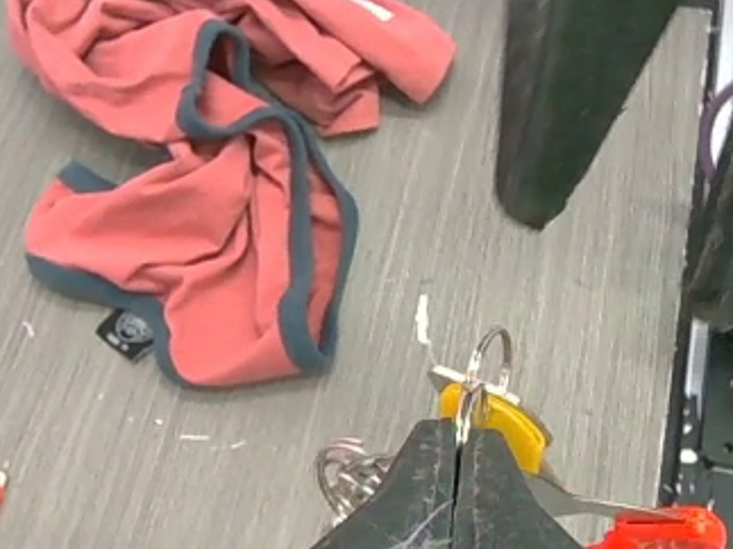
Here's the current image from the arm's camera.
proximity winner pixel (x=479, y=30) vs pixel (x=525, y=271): pixel (x=525, y=271)
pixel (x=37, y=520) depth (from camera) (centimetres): 51
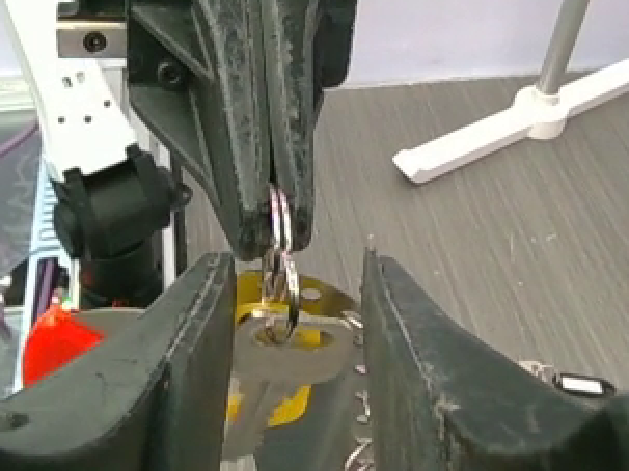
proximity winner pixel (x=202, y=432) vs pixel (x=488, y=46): pixel (x=202, y=432)
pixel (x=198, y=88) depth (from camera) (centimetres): 19
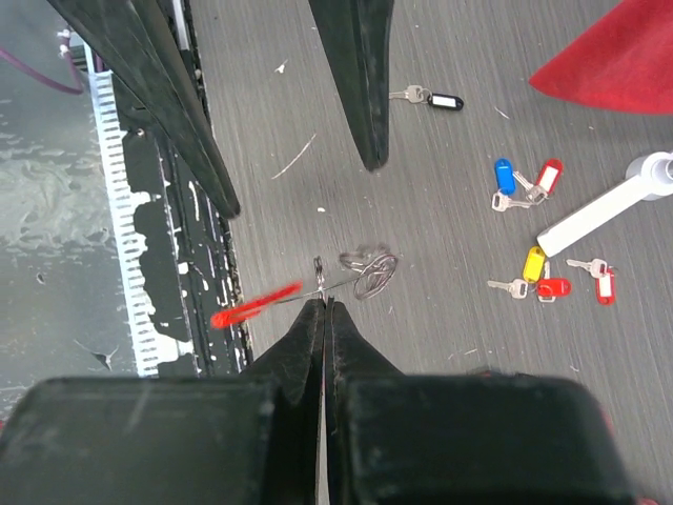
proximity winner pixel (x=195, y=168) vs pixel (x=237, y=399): pixel (x=237, y=399)
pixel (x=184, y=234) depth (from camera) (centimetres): 50
